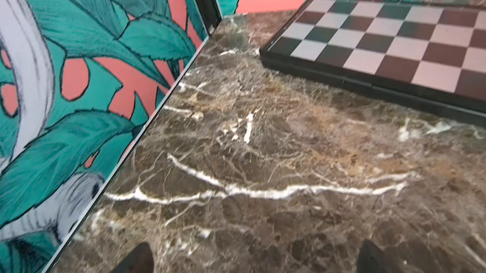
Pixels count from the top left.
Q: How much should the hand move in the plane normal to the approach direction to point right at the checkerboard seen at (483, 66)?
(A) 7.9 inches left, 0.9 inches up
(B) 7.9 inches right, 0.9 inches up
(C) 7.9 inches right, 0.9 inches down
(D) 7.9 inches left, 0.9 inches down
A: (B) 7.9 inches right, 0.9 inches up
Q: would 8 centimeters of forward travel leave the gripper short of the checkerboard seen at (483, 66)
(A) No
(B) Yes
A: (B) Yes
